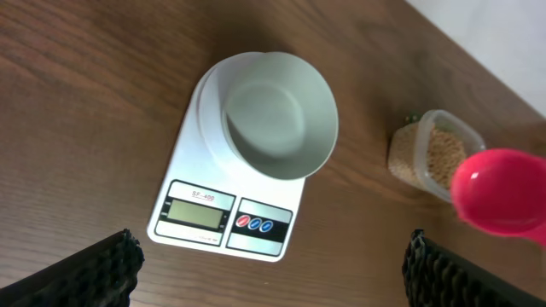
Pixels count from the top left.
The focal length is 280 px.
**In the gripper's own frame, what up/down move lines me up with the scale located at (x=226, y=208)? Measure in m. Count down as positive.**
0.106

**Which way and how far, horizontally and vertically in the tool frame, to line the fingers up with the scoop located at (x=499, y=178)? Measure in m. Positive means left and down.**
[-0.177, 0.040]

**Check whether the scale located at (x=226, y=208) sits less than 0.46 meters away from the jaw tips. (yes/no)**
yes

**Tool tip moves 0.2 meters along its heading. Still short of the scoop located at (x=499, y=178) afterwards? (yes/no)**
no

